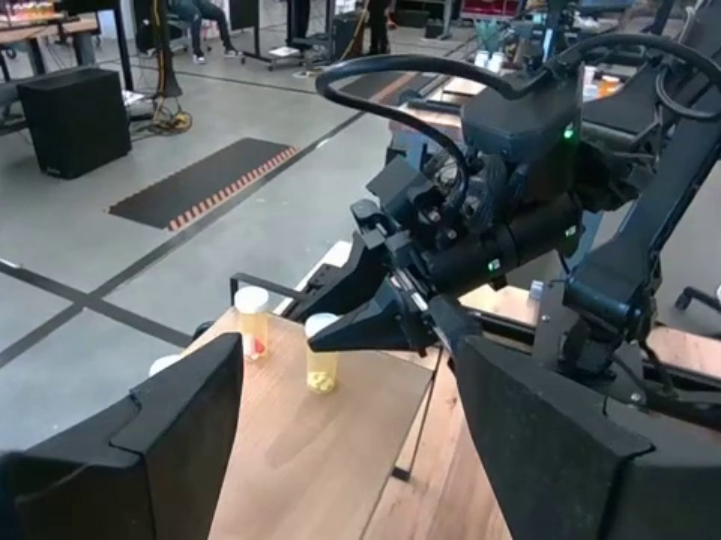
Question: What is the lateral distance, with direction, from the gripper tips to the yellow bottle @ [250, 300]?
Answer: Maybe 0.062 m to the left.

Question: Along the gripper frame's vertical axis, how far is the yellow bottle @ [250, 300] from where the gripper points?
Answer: The gripper should go 0.095 m down.

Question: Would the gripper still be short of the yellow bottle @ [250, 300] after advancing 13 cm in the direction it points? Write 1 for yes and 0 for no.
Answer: 1

